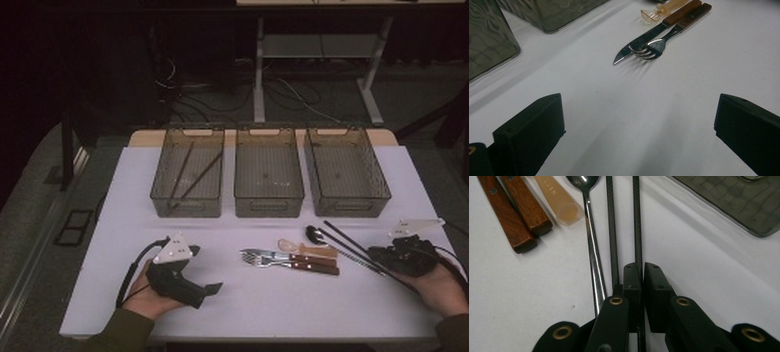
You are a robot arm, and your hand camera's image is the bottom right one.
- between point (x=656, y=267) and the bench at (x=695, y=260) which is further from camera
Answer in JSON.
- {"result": "bench at (x=695, y=260)"}
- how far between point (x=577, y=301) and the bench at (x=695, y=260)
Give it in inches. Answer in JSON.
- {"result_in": 3}
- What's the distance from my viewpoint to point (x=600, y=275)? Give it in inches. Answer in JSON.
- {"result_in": 4}
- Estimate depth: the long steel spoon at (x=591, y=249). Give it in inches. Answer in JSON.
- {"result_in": 5}
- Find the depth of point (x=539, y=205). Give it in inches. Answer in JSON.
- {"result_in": 5}
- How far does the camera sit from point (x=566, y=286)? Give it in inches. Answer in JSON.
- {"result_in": 4}
